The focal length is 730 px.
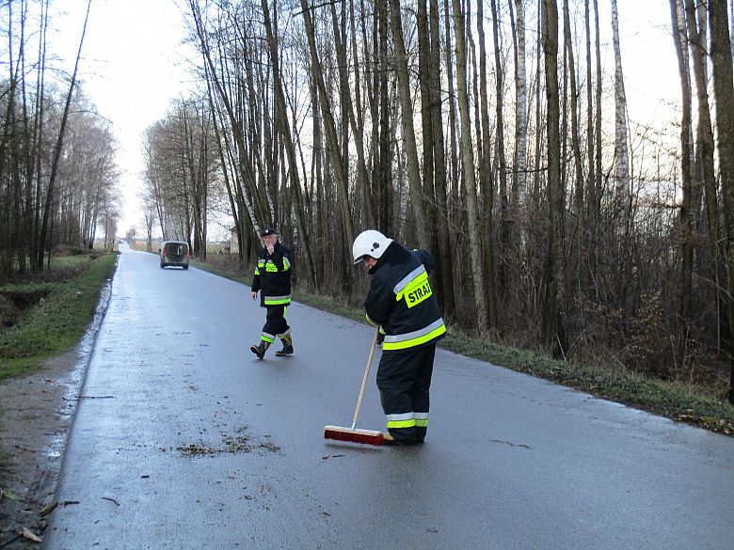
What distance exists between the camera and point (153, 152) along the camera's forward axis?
254 ft

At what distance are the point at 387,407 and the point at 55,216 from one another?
5374cm

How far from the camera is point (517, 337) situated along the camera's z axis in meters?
15.2

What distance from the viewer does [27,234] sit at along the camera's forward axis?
97.3 feet

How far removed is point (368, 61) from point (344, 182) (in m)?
6.16

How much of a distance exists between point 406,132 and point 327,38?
13.4m

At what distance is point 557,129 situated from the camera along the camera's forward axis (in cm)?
1233

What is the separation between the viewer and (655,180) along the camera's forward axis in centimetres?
1599

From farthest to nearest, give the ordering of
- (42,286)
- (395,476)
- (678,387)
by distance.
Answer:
(42,286) > (678,387) > (395,476)

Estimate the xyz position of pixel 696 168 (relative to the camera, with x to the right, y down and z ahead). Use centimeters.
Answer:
(732, -236, 1611)

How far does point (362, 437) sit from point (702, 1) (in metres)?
9.59

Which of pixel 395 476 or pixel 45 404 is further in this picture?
pixel 45 404

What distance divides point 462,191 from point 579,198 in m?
5.74

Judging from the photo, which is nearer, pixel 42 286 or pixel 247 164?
pixel 42 286

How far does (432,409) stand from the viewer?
748 centimetres

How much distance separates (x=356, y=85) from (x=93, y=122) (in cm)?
5051

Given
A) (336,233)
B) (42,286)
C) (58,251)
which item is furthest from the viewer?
(58,251)

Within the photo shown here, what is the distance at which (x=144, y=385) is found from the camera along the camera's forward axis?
8.52m

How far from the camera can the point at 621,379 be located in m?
9.46

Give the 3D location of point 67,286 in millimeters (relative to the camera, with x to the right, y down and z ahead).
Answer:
(-10225, 385, 24750)

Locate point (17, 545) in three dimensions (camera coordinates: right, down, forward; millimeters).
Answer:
(-1871, 1450, 3883)

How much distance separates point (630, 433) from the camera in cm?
651

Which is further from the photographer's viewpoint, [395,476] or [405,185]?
[405,185]
